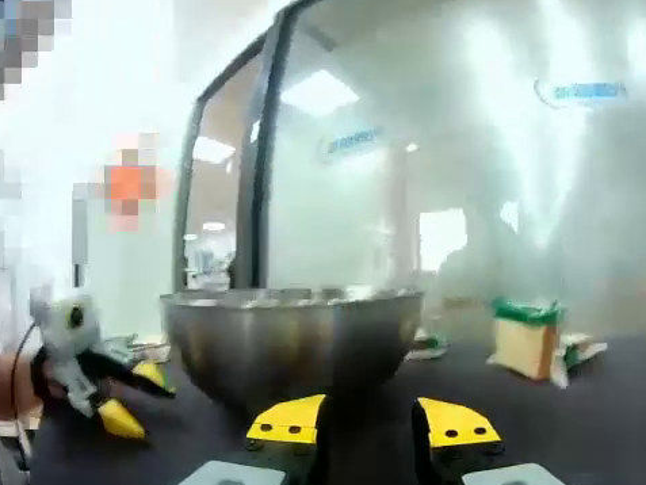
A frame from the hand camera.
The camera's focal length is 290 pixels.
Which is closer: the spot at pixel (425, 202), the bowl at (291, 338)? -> bowl at (291, 338)
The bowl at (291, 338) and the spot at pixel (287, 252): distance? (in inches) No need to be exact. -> 31
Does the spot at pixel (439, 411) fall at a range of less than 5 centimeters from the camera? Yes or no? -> No.
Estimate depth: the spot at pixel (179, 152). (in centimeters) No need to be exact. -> 173
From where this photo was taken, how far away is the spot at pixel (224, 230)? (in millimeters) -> 1391
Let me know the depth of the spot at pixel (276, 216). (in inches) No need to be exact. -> 40
